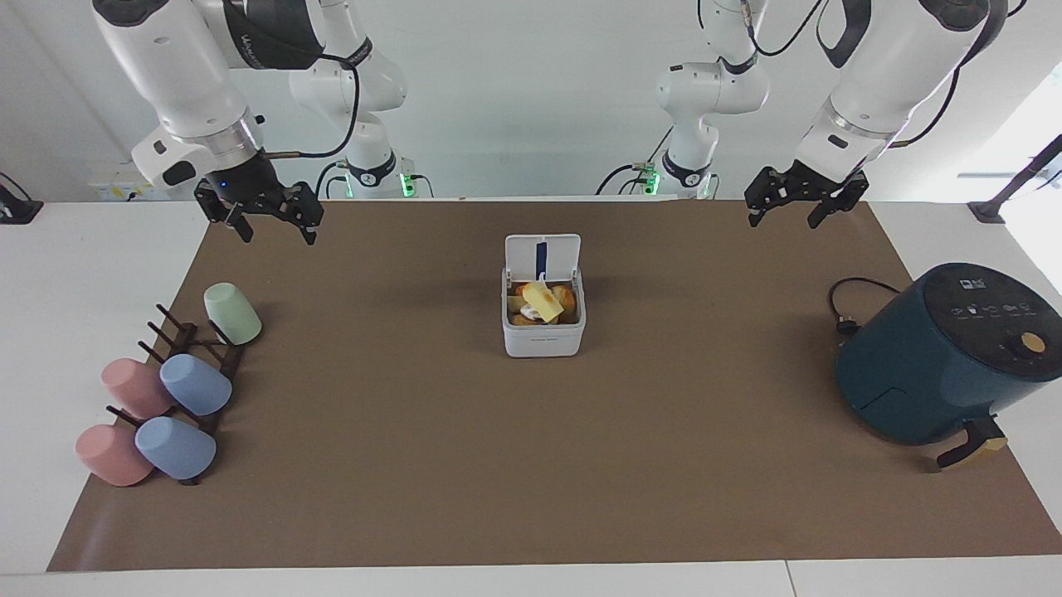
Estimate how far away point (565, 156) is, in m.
1.94
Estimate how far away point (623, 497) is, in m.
0.84
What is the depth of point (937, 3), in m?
0.46
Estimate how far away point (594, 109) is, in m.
1.77
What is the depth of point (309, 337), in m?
1.01
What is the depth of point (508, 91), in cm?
169.4
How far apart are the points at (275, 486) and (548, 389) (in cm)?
48.8
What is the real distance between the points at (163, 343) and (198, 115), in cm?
63.7
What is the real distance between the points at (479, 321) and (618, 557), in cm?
49.7
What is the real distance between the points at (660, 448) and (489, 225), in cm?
62.5
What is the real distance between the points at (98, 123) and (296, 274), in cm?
123.2
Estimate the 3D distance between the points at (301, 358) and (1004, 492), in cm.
126.8
